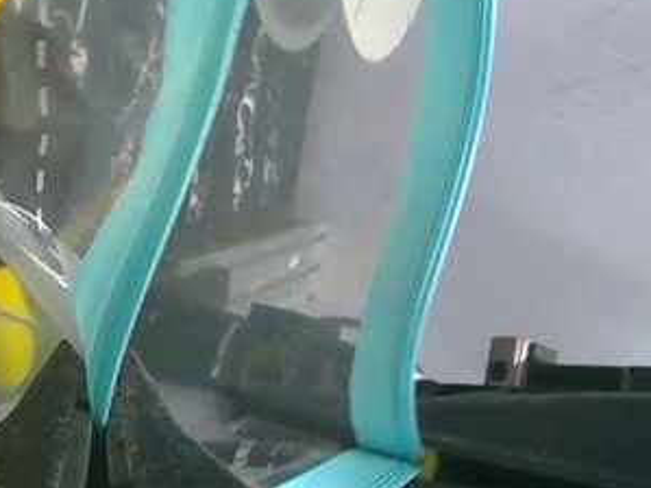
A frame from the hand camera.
<question>I'm trying to figure out if the surface at x=234, y=245 or the surface at x=447, y=436 is closer to the camera. Which?
(a) the surface at x=234, y=245
(b) the surface at x=447, y=436</question>
<answer>(b) the surface at x=447, y=436</answer>
<question>How far does the surface at x=506, y=70 lie from the point of view of this shot?
(a) 0.796 metres
(b) 0.552 metres</question>
<answer>(a) 0.796 metres</answer>
<question>Which of these is closer to the viewer: the surface at x=11, y=476 or the surface at x=477, y=223?
(a) the surface at x=477, y=223
(b) the surface at x=11, y=476</question>
<answer>(b) the surface at x=11, y=476</answer>
<question>Looking at this photo, what's the depth of the surface at x=314, y=118?
(a) 0.563 metres
(b) 1.764 metres
(c) 1.205 metres
(d) 0.823 metres</question>
<answer>(d) 0.823 metres</answer>
<question>Please report the distance between the lens and the surface at x=297, y=70.
(a) 0.754 metres
(b) 1.513 metres</question>
<answer>(a) 0.754 metres</answer>
<question>Roughly how far is the surface at x=11, y=476 from the surface at x=447, y=436 in the actual scene?
(a) 0.133 metres
(b) 0.082 metres
(c) 0.051 metres</question>
<answer>(a) 0.133 metres</answer>
